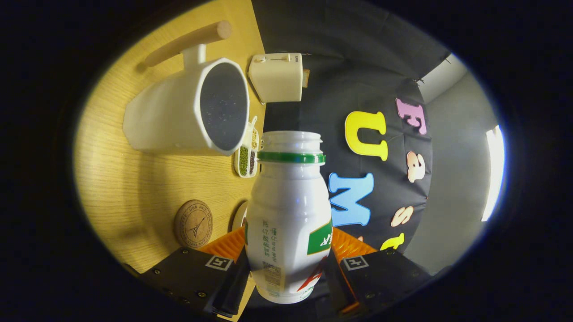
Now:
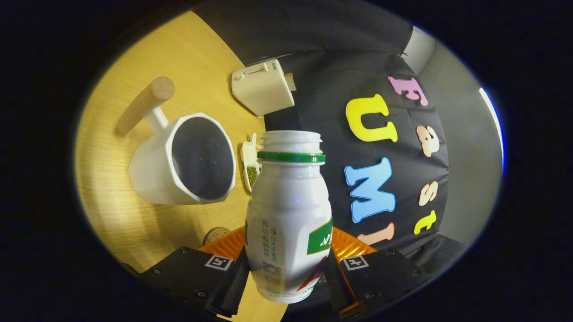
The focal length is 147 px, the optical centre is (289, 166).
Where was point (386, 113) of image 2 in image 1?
[383, 132]
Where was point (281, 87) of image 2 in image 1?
[296, 80]
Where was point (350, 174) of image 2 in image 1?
[334, 181]
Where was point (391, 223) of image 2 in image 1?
[360, 237]
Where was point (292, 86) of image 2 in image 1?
[304, 83]
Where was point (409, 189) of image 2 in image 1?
[385, 208]
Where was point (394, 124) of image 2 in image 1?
[387, 144]
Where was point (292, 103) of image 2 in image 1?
[299, 99]
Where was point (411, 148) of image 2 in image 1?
[397, 170]
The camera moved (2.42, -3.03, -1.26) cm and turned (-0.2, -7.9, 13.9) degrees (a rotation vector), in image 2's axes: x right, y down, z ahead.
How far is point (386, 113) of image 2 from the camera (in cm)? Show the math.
In image 1: (383, 132)
Lens distortion: too large to triangulate
Depth ≈ 69.4 cm
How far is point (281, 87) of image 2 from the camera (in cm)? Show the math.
In image 1: (296, 80)
Lens distortion: too large to triangulate
Depth ≈ 39.4 cm
